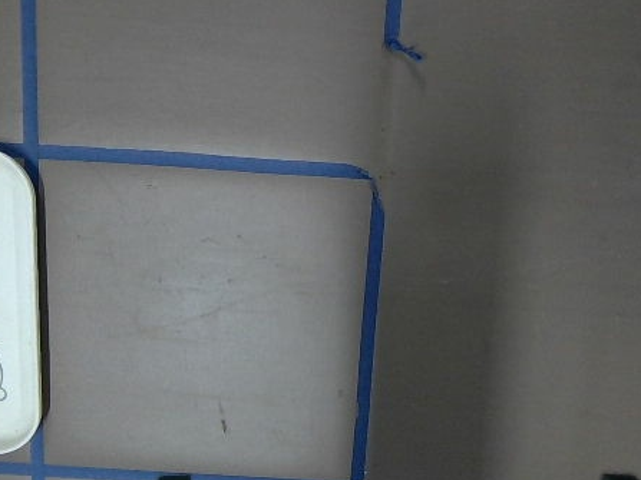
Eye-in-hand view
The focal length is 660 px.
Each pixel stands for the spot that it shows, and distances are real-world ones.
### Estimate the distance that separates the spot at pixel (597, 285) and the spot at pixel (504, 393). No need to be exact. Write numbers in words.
Four inches.

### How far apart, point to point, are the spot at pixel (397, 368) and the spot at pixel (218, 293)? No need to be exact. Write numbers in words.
Six inches.

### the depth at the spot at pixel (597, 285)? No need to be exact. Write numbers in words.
Eighteen inches.

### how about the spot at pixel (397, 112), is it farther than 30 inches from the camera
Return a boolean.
False

